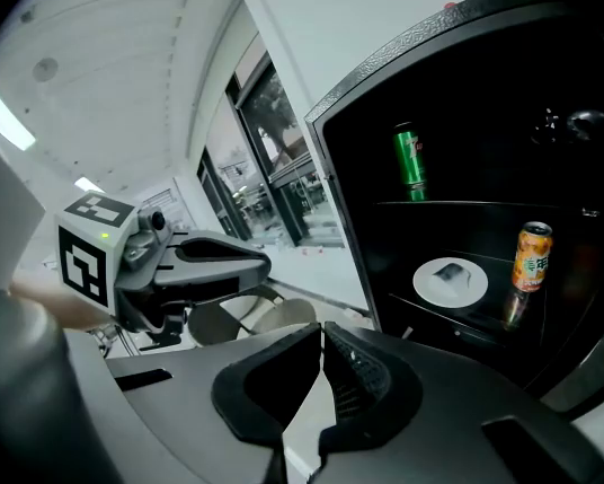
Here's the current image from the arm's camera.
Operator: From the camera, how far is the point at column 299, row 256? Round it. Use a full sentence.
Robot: In camera coordinates, the point at column 299, row 256 has a depth of 1.4m.
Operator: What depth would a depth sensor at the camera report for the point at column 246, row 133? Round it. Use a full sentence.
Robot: From the lens, the point at column 246, row 133 is about 1.4m away.
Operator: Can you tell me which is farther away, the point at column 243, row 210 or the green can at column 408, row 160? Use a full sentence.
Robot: Of the two, the point at column 243, row 210 and the green can at column 408, row 160, the farther is the point at column 243, row 210.
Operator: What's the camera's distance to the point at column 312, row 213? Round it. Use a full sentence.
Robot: The z-distance from the camera to the point at column 312, row 213 is 1.5m.
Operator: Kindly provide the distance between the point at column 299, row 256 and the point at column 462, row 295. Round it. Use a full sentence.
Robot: The distance separating the point at column 299, row 256 and the point at column 462, row 295 is roughly 1.2m.
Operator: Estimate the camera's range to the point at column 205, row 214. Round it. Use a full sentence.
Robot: From the look of it, the point at column 205, row 214 is 3.6m from the camera.
